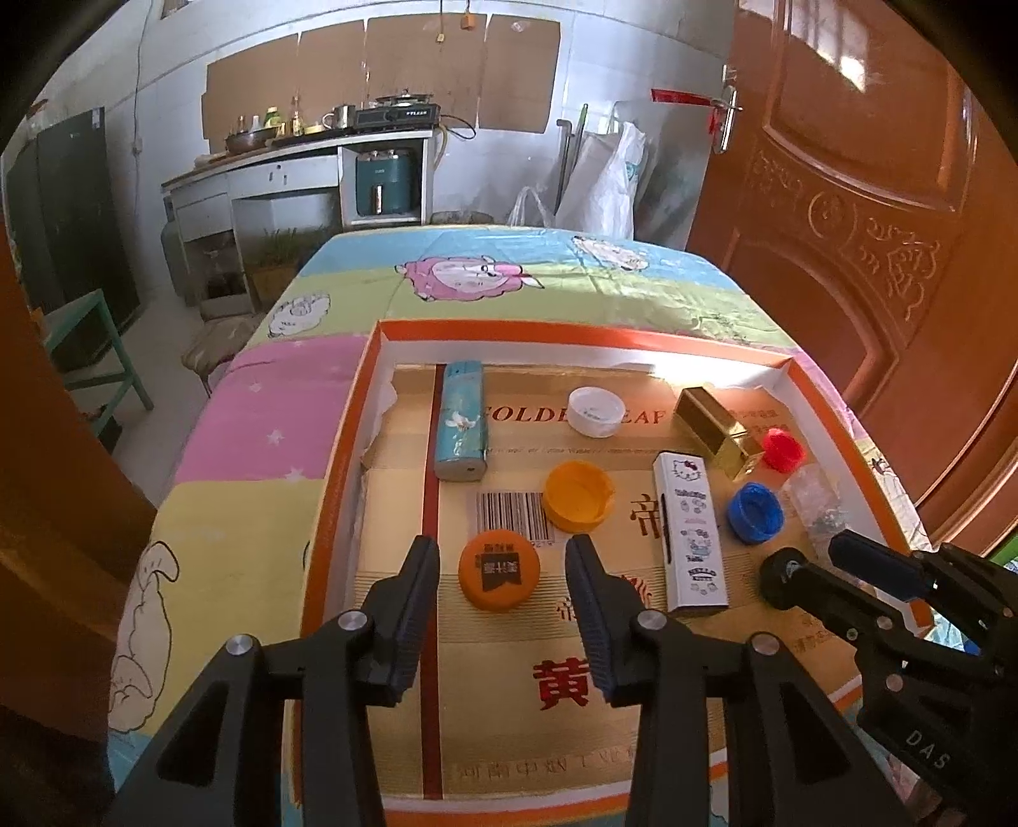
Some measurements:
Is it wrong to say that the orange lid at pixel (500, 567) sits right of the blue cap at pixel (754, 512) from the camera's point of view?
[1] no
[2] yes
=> 2
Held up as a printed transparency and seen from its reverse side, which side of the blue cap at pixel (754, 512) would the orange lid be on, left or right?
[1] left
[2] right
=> 2
